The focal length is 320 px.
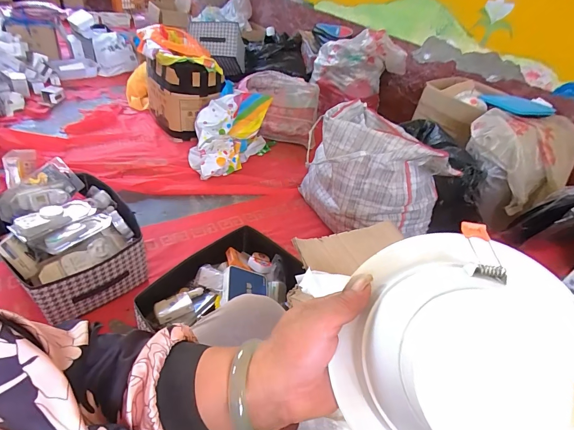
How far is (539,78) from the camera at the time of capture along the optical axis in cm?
163.3

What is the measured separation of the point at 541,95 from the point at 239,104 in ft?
4.868

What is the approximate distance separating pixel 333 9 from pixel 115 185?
206.1 cm

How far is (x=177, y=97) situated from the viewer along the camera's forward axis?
1.646 metres

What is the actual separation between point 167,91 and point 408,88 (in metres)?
1.493

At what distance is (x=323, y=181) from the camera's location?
1235 millimetres

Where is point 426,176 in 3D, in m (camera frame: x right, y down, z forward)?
(0.451, -0.127, 1.108)

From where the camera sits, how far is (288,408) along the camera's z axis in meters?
0.239

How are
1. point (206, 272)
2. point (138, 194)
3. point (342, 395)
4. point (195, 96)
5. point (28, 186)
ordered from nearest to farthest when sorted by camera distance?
point (342, 395)
point (206, 272)
point (28, 186)
point (138, 194)
point (195, 96)

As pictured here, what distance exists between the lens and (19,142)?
1.435m

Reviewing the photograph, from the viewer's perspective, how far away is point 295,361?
235mm

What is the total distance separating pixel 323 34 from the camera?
7.275 ft

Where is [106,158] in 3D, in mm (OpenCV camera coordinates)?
(-885, -276, 1513)

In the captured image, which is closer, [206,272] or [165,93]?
[206,272]

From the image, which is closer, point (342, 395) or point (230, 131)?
point (342, 395)

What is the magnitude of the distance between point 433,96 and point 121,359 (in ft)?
5.966

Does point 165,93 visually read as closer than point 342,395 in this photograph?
No

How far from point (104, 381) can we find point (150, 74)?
1997 millimetres

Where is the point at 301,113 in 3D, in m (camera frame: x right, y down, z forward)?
(0.068, -0.549, 1.770)

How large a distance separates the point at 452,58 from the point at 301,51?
94.1cm

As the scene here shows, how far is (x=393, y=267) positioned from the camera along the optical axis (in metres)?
0.270

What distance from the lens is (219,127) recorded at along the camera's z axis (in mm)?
1649

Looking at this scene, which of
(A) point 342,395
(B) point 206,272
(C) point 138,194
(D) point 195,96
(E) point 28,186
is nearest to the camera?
(A) point 342,395
